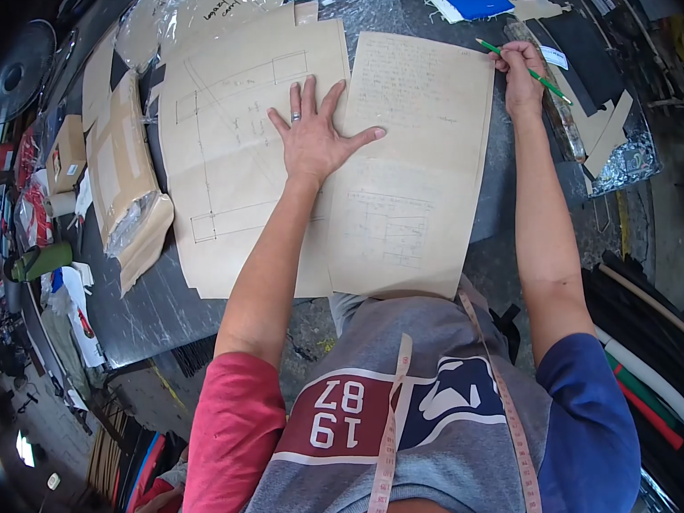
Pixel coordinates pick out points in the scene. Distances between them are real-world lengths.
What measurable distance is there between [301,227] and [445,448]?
0.973 ft

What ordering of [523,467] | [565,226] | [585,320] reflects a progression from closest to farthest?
[523,467] < [585,320] < [565,226]

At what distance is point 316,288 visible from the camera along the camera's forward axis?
478 millimetres

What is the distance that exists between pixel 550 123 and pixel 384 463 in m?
0.515

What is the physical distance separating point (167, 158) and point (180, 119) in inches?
3.39

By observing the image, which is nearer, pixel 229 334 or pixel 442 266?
pixel 229 334

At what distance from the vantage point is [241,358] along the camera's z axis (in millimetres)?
251

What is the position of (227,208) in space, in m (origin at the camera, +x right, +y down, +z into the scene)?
(-0.212, -0.089, 0.472)

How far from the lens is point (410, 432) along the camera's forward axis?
0.671 feet

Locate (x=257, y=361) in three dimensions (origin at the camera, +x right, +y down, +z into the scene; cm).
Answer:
(-8.9, 10.6, 26.1)

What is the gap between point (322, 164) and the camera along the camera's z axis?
390mm

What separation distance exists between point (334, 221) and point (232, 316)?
0.755 feet

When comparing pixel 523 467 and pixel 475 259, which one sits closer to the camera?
pixel 523 467

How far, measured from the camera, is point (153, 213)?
19.83 inches

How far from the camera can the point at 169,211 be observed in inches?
19.08

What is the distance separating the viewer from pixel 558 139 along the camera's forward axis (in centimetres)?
32.4

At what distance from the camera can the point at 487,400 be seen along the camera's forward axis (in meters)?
0.191

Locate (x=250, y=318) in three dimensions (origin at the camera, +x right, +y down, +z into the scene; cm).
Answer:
(-9.7, 6.4, 27.4)

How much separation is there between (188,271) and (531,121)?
66.6cm

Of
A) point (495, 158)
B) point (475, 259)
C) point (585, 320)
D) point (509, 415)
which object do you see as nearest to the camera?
point (509, 415)

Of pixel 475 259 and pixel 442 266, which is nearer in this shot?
pixel 442 266

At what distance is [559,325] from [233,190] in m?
0.524

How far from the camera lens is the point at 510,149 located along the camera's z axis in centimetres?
35.9
